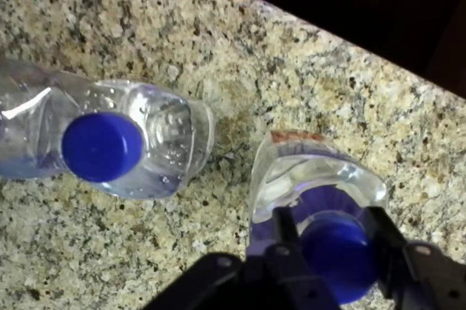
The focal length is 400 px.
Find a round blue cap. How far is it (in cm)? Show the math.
Position in the image: (335, 251)
Opposite edges: (314, 220), (369, 288)
Apparent span = sqrt((369 - 314)**2 + (288 - 220)**2) = 87 px
Actual span ~ 3.4 cm
Distance = focal length * actual span / apparent span = 400 * 3.4 / 87 = 15.6 cm
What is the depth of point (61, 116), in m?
0.216
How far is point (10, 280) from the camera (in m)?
0.372
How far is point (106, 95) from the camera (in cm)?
21.4
